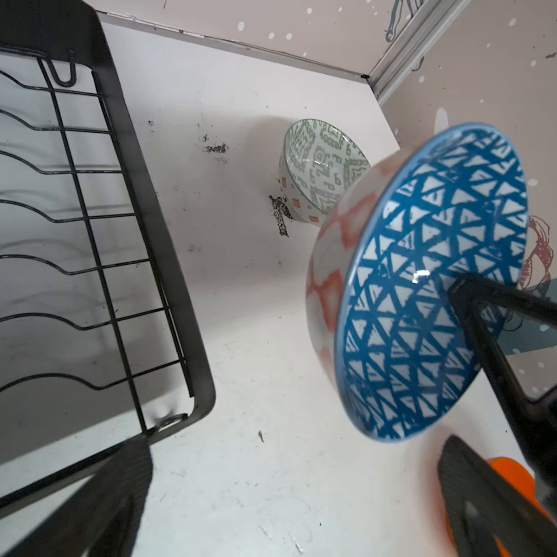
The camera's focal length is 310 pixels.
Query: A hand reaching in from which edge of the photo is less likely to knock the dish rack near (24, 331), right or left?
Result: right
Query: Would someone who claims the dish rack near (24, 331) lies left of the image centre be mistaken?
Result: no
